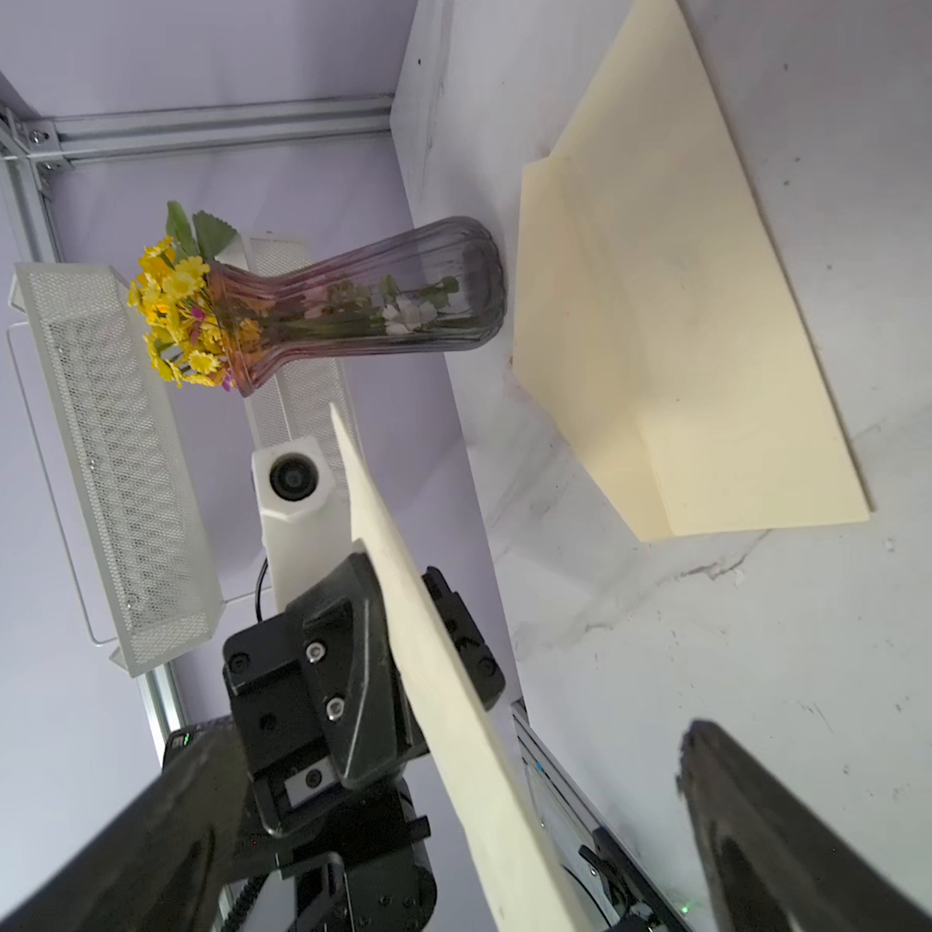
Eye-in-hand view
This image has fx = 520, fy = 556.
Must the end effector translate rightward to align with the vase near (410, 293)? No.
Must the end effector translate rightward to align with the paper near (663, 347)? Yes.
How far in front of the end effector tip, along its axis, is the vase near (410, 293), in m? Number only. 0.356
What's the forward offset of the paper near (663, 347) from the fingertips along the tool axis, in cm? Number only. 19.7
